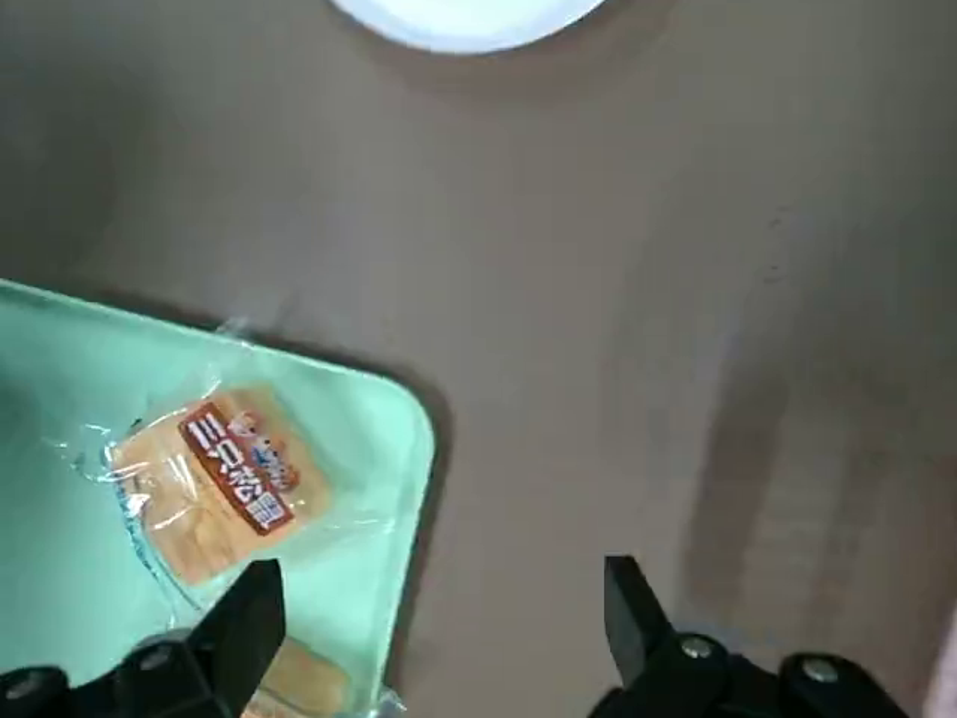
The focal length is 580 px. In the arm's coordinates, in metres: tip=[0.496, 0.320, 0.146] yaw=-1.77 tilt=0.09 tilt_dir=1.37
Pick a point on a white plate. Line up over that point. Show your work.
White plate: at (440, 26)
Where the gripper would land: (490, 435)
Offset right in the picture ≈ -0.021 m
Offset up in the picture ≈ 0.195 m
Picture right, in the arm's axes = (cos(yaw), sin(yaw)) = (cos(-1.77), sin(-1.77)) = (-0.198, -0.980)
Picture up, in the arm's axes = (-sin(yaw), cos(yaw)) = (0.980, -0.198)
Move = offset right * picture right + offset up * picture up = -0.021 * (-0.198, -0.980) + 0.195 * (0.980, -0.198) = (0.195, -0.018) m
New position = tip + move = (0.496, 0.320) + (0.195, -0.018) = (0.691, 0.302) m
Length of the move = sqrt(0.195^2 + (-0.018)^2) = 0.196 m
Lined up already (within 0.02 m)? 0.196 >= 0.02, so no
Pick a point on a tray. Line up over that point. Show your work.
Tray: at (81, 362)
Where the gripper would land: (490, 435)
Offset right in the picture ≈ -0.221 m
Offset up in the picture ≈ 0.038 m
Picture right, in the arm's axes = (cos(yaw), sin(yaw)) = (cos(-1.77), sin(-1.77)) = (-0.198, -0.980)
Picture up, in the arm's axes = (-sin(yaw), cos(yaw)) = (0.980, -0.198)
Move = offset right * picture right + offset up * picture up = -0.221 * (-0.198, -0.980) + 0.038 * (0.980, -0.198) = (0.081, 0.209) m
New position = tip + move = (0.496, 0.320) + (0.081, 0.209) = (0.577, 0.529) m
Length of the move = sqrt(0.081^2 + 0.209^2) = 0.224 m
Lined up already (within 0.02 m)? 0.224 >= 0.02, so no
